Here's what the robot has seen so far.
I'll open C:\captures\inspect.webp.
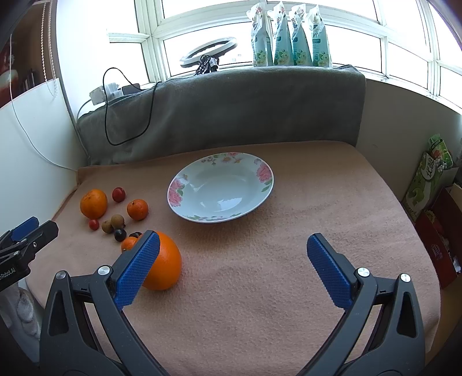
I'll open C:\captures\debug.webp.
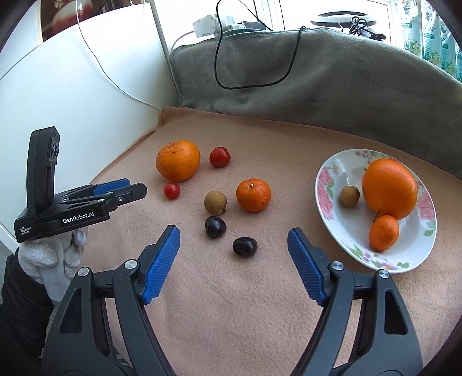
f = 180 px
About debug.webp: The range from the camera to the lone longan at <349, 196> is 167mm.
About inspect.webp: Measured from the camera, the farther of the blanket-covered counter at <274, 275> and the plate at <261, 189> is the plate.
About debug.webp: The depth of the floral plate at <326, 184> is 184mm.
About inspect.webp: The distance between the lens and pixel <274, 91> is 323mm.
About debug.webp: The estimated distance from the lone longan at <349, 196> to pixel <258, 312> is 152mm.
